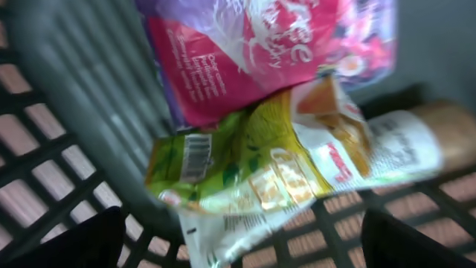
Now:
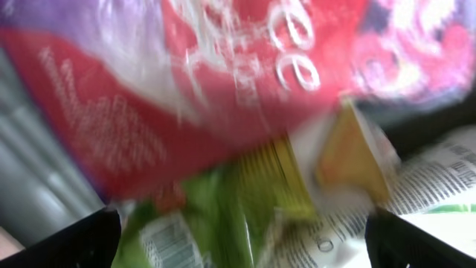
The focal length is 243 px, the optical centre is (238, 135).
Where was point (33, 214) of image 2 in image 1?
[98, 145]
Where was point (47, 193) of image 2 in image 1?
[109, 130]
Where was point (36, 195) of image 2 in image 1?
[101, 131]
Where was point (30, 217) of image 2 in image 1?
[96, 148]
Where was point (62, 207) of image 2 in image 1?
[118, 142]
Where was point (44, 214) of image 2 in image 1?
[105, 146]
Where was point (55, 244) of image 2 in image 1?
on the gripper
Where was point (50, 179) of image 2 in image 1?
[113, 120]
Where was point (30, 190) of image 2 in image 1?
[98, 127]
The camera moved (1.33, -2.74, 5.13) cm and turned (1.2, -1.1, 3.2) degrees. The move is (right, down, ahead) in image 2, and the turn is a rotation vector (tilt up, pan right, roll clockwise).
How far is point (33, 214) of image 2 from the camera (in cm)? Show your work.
Match in image 1: (98, 145)
Lens distortion: small
Without the rotation = (98, 145) rotated by (-1.2, 1.1, -3.2) degrees = (105, 158)
Parallax in x = 105 − 33 = 72 px
Pixels from centre = 105 − 238 = -133 px
Depth = (focal length × move right − pixels from centre × move ahead) ÷ parallax = (243 × 1.33 − (-133) × 5.13) ÷ 72 = (323.19 − (-682.29)) ÷ 72 = 1005.48 ÷ 72 = 14.0 cm
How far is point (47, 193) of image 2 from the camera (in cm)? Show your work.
Match in image 1: (109, 130)
Lens distortion: small
Without the rotation = (109, 130) rotated by (-1.2, 1.1, -3.2) degrees = (115, 142)
Parallax in x = 115 − 47 = 68 px
Pixels from centre = 115 − 238 = -123 px
Depth = (focal length × move right − pixels from centre × move ahead) ÷ parallax = (243 × 1.33 − (-123) × 5.13) ÷ 68 = (323.19 − (-630.99)) ÷ 68 = 954.18 ÷ 68 = 14.0 cm
